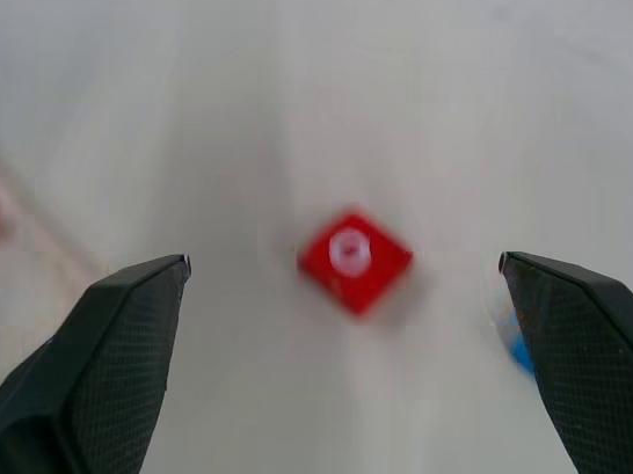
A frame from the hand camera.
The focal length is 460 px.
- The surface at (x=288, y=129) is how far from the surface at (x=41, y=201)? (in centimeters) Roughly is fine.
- 11 cm
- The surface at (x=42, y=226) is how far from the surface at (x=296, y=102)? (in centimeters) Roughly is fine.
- 12 cm
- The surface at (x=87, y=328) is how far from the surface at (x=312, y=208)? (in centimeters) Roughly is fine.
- 13 cm
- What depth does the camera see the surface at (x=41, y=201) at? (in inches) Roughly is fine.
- 7 in
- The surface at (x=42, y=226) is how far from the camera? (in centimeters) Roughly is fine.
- 18 cm
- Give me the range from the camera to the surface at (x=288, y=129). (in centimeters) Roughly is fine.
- 21 cm
